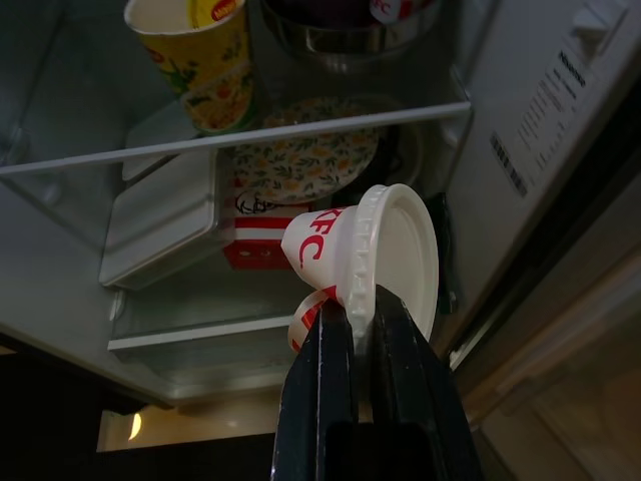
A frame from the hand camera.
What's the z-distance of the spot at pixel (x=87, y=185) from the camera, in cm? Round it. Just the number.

50

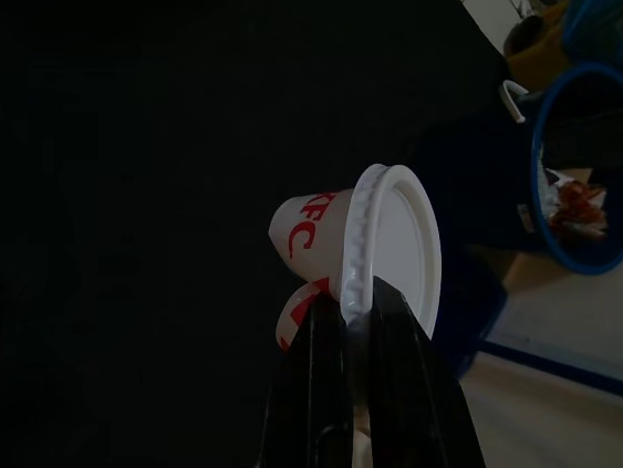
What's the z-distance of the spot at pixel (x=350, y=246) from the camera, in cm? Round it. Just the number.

9

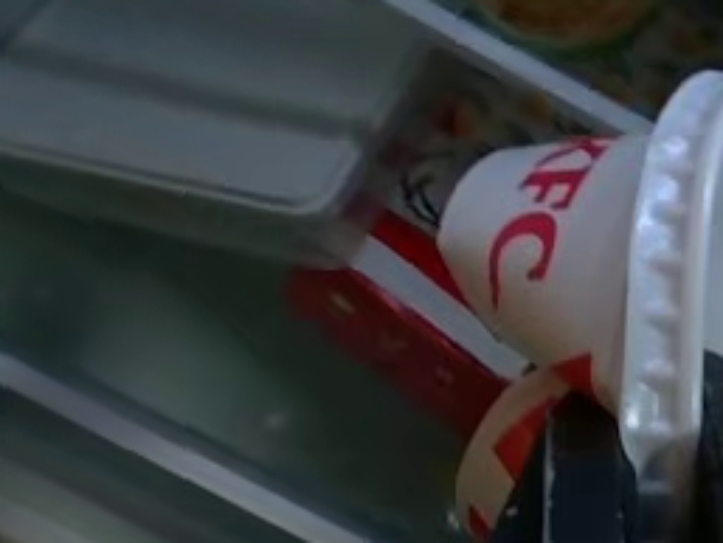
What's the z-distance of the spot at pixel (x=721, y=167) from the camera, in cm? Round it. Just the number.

10

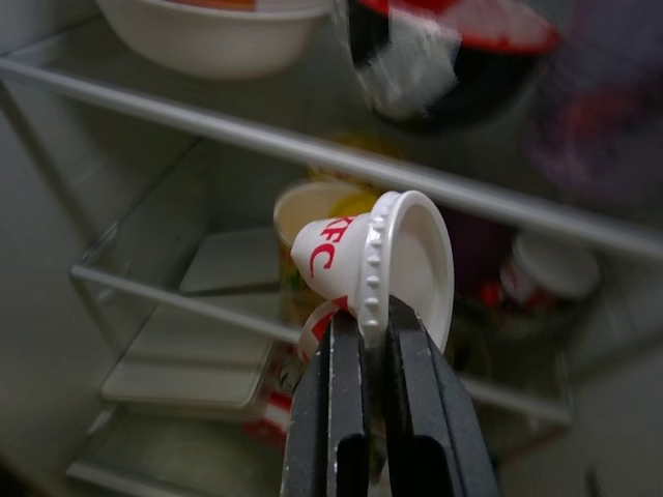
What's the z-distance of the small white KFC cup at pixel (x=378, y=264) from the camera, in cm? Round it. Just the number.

9

